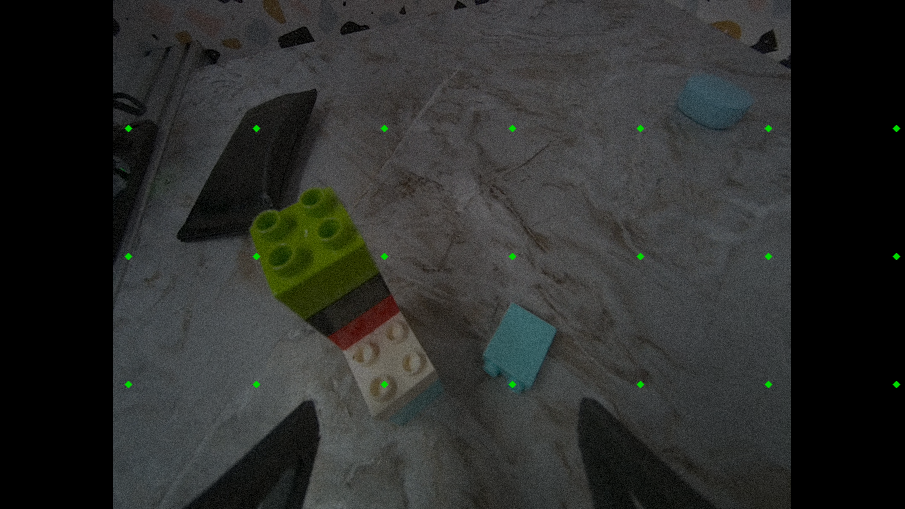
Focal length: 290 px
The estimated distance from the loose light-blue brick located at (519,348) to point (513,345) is 0.4 centimeters.
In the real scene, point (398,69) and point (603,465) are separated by 42.1 centimeters, point to point.
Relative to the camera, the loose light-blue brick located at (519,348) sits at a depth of 17.3 centimeters.
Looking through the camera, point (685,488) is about 6.1 centimeters away.
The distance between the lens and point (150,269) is 23.3 centimeters.
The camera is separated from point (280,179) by 25.4 centimeters.
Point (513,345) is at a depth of 17.4 centimeters.
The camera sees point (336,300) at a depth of 10.6 centimeters.
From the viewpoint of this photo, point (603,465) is 8.3 centimeters away.
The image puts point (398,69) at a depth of 37.2 centimeters.
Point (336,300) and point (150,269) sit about 24.2 centimeters from each other.
